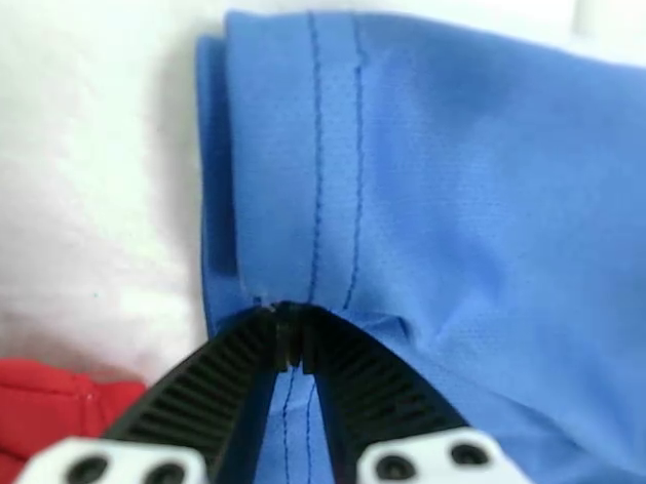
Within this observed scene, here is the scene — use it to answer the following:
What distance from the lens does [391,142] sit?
0.366 ft

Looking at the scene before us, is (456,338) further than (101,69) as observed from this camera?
Yes

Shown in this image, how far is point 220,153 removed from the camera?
0.362 feet

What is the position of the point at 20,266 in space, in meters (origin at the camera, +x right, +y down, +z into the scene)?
(-0.081, 0.006, 0.124)

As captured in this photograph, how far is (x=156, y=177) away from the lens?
0.11 metres

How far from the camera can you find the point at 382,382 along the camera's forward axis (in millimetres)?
93

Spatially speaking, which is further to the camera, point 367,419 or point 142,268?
point 142,268

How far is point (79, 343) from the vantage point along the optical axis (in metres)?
0.14

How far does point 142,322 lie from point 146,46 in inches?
2.97

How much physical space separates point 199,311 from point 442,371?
7.9 cm

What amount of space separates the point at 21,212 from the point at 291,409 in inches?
3.63

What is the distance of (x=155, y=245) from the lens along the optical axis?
12.3 cm

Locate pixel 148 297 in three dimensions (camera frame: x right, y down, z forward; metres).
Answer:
(-0.049, 0.016, 0.131)

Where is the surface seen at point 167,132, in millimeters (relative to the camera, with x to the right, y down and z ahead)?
(-37, -26, 109)

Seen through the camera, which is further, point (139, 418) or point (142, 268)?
point (142, 268)

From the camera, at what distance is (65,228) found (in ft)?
0.39

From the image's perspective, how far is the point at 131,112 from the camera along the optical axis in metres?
0.11

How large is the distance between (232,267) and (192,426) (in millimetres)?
49

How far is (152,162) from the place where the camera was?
0.369ft

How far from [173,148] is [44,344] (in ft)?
0.24

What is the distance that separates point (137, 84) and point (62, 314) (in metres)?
0.07
